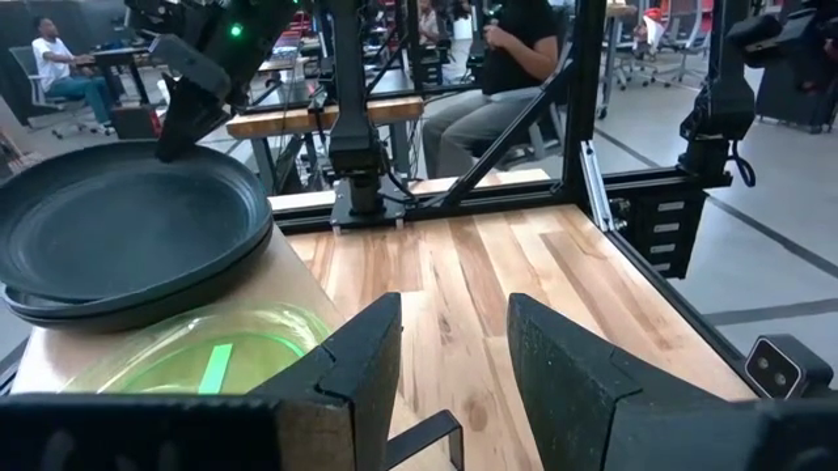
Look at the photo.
The side-to-side move that centers the gripper on the dark plate located at [126, 224] is 26.5 cm to the left.
Along the camera's viewing axis, the translucent green plate located at [214, 351] is 28.4 cm out.
In the pointing direction, the distance still to close between the jaws and the dark plate located at [126, 224] is 24.5 cm.
Viewed through the wrist-mounted camera, the translucent green plate located at [214, 351] is displaced vertically from the gripper's boresight by 11.2 cm down.
